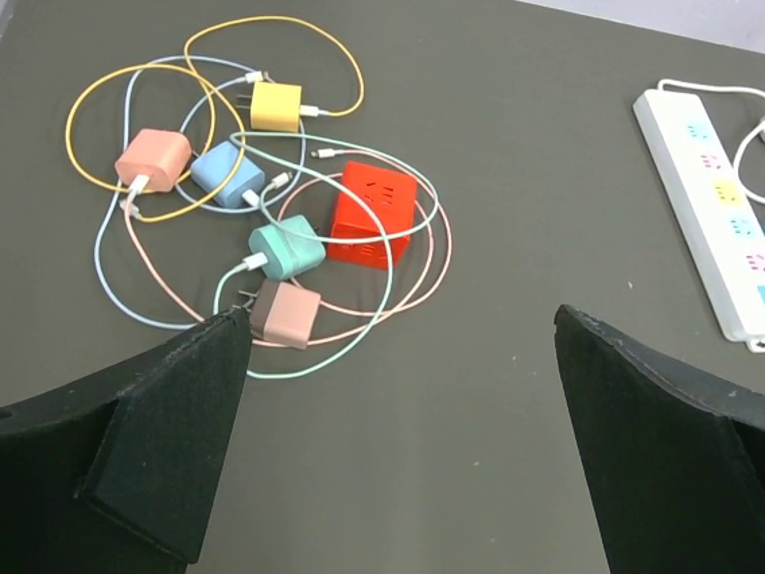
Q1. how far till the fingertips are even with the blue charger @ x=212, y=166
Use inches. Roughly is fine.
A1. 10 inches

Q2. What's the camera depth reading for the yellow charger @ x=275, y=105 (inches)? Roughly is fine.
A2. 18 inches

Q3. If you want to line up with the red plastic cube, is it a left or a right move?
A3. left

Q4. Tell me whether the blue charger @ x=212, y=166 sits left of the fingers.
A4. yes

